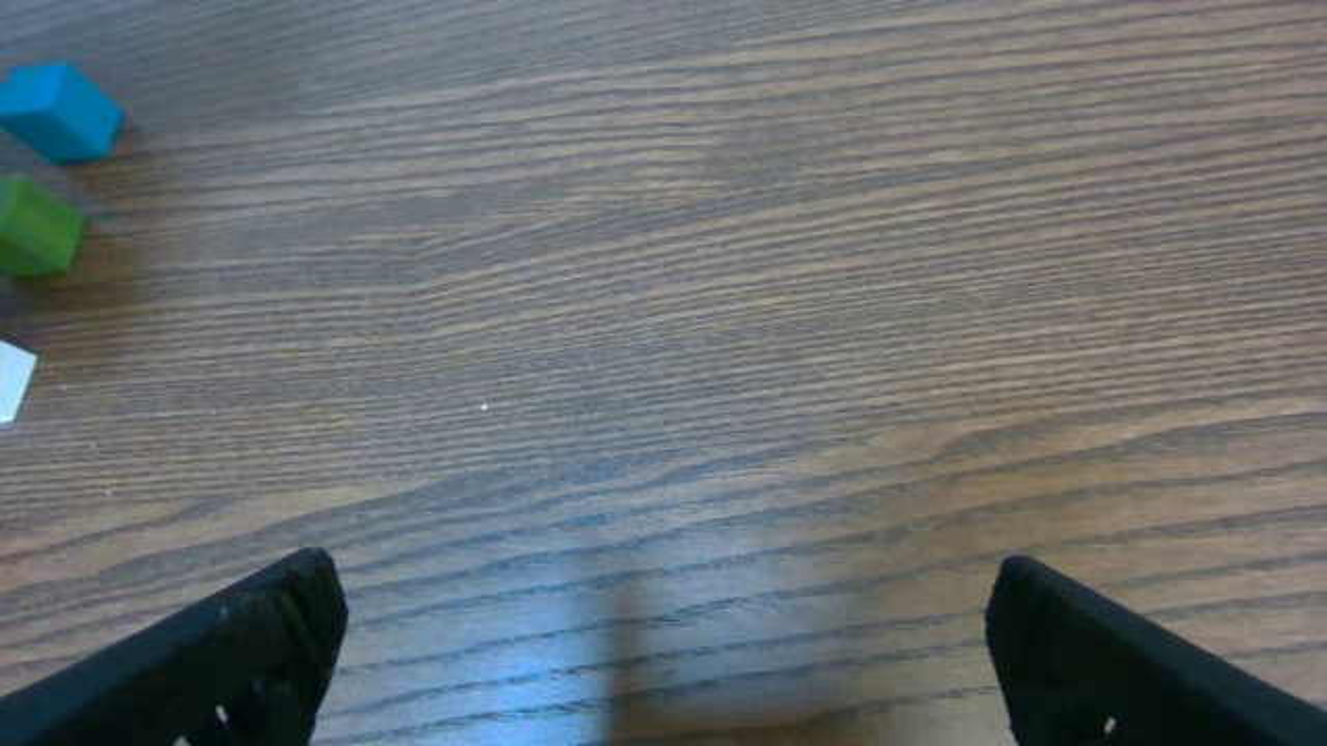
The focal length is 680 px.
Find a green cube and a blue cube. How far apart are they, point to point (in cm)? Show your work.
Green cube: pixel (32, 224), depth ≈ 25.0 cm
Blue cube: pixel (59, 108), depth ≈ 27.4 cm
Offset across the image ≈ 5.4 cm
Depth offset = 27.4 - 25.0 = 2.4 cm
Straight-line distance = √(offset across the image² + depth offset²) = √(5.4² + 2.4²) = 5.9 cm
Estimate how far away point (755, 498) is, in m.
0.191
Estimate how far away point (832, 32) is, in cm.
26.1
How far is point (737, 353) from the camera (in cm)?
21.0
